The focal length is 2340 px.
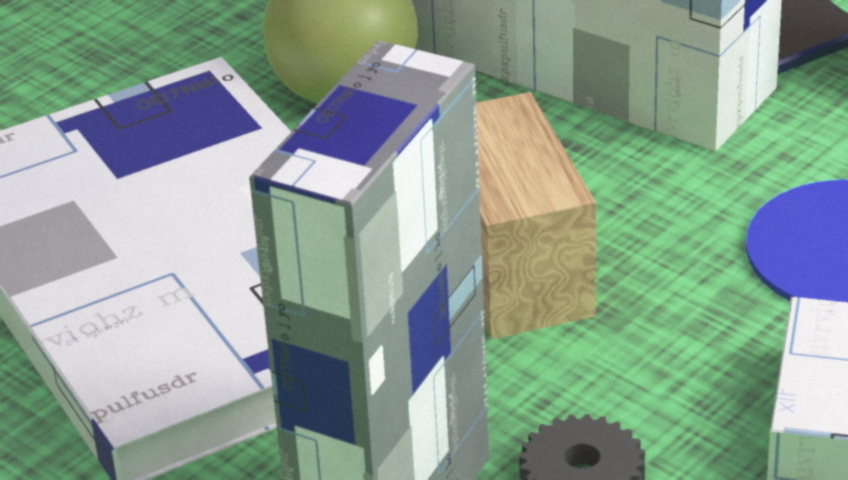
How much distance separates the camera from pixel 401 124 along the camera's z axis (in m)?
0.779

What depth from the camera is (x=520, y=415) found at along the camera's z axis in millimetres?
940

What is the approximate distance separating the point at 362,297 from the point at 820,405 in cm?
21.5

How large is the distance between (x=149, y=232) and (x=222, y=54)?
0.175 meters

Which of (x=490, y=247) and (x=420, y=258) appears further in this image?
(x=490, y=247)

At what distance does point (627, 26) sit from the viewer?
1.065 meters

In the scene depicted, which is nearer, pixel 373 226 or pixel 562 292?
pixel 373 226

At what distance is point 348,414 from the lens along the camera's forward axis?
31.70 inches

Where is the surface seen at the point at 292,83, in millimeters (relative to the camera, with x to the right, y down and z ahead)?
(-61, -73, 1095)

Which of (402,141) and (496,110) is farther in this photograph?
(496,110)

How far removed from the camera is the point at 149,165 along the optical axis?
104.8 cm

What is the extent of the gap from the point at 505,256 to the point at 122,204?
18.1 cm

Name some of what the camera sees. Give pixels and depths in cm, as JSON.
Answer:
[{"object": "box", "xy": [377, 276], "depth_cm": 77.8}]

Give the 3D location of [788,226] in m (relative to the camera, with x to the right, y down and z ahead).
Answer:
(0.159, -0.006, 1.023)

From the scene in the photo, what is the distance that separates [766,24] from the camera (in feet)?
3.535

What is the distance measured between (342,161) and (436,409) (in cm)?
13.1

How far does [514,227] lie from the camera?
0.946m

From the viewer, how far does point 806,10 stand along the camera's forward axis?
1.152 metres
